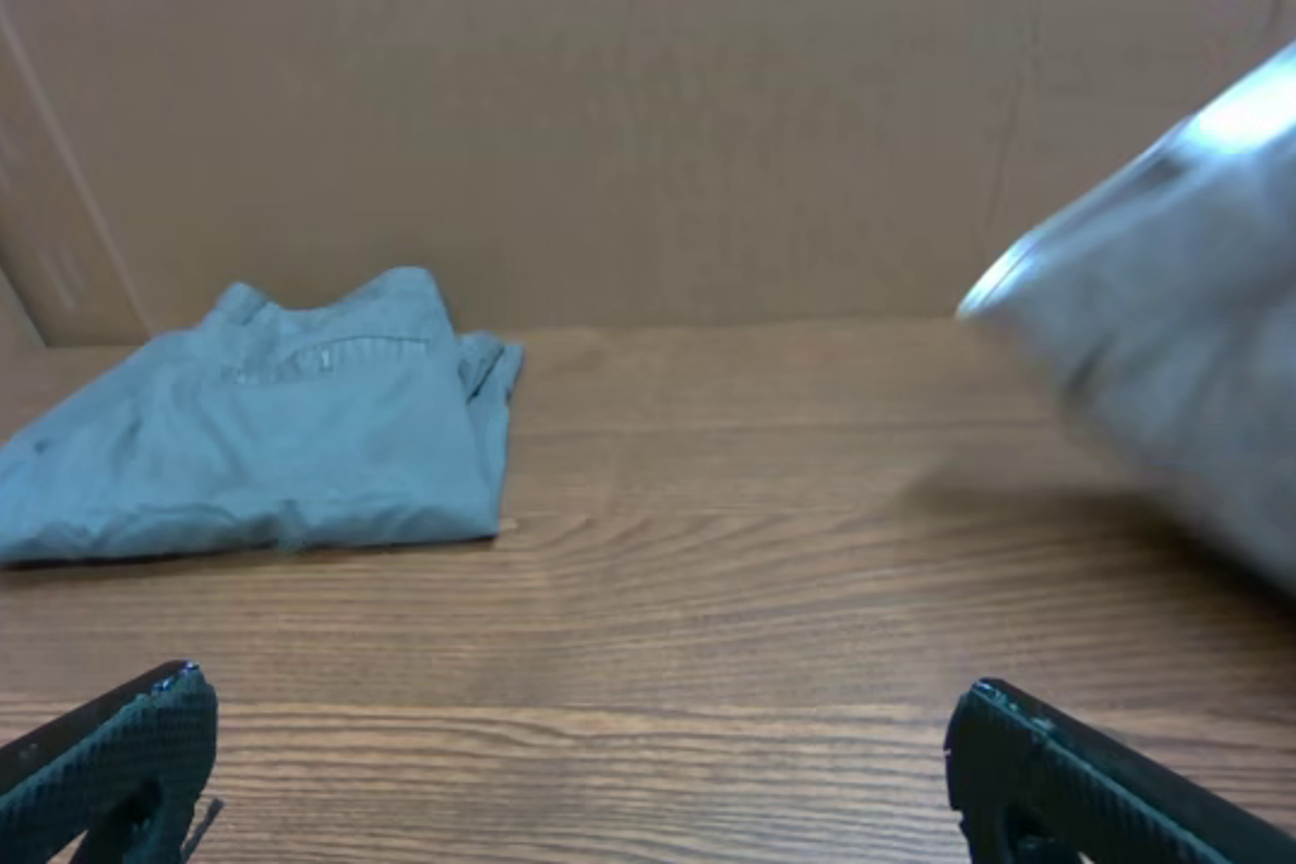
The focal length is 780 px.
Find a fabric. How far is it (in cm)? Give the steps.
Pixel: (289, 430)
Edge pixels: (30, 425), (507, 401)
Size in the image = √((507 − 30)² + (425 − 401)²) = 478 px
Physical size ≈ 27.7 cm
Distance from the camera = focal length × physical size ÷ size in the image = 780 × 27.7 ÷ 478 = 45.2 cm
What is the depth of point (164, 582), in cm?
38.4
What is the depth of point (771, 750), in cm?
27.8
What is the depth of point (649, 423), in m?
0.48
